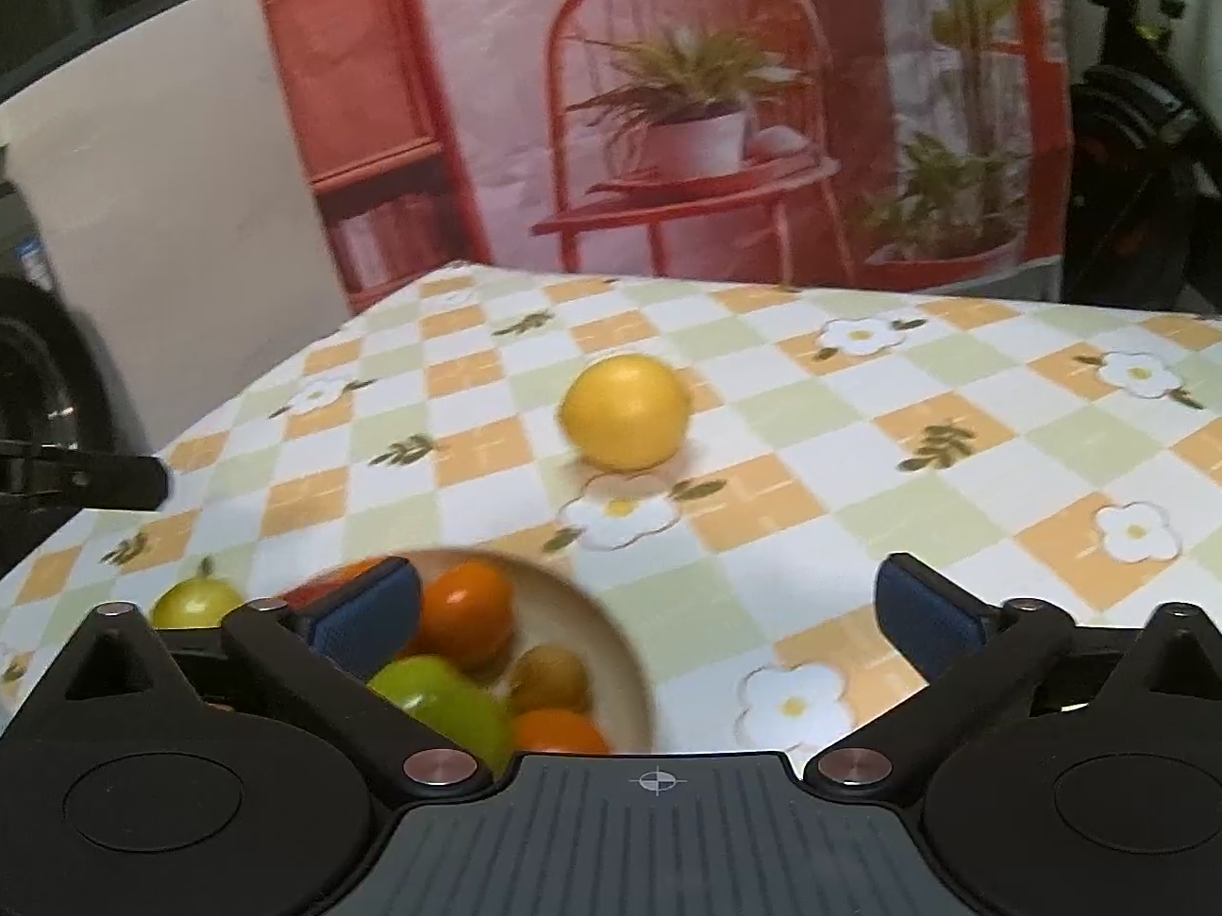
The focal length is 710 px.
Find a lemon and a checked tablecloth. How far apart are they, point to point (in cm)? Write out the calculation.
Lemon: at (626, 425), depth ≈ 32.3 cm
Checked tablecloth: at (965, 491), depth ≈ 29.0 cm
Difference across the image ≈ 15.4 cm
Depth difference = 32.3 - 29.0 = 3.3 cm
Total distance = √(difference across the image² + depth difference²) = √(15.4² + 3.3²) = 15.7 cm
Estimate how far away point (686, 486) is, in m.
0.333
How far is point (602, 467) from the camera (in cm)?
33.9
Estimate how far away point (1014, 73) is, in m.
0.987
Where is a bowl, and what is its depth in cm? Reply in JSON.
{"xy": [621, 666], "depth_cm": 21.9}
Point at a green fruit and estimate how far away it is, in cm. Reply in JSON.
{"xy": [442, 699], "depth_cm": 16.1}
